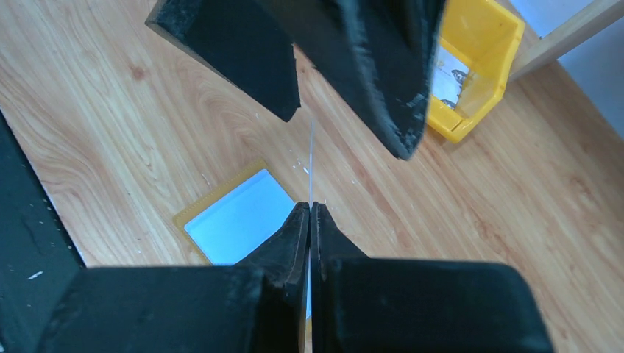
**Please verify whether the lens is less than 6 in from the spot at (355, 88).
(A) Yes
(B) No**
(A) Yes

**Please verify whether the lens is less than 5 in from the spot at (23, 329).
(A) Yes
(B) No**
(B) No

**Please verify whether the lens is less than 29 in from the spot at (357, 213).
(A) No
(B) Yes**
(B) Yes

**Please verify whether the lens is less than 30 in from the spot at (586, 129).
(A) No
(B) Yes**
(B) Yes

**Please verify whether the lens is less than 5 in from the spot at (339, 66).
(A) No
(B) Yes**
(B) Yes

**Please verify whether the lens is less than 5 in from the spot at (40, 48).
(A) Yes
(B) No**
(B) No

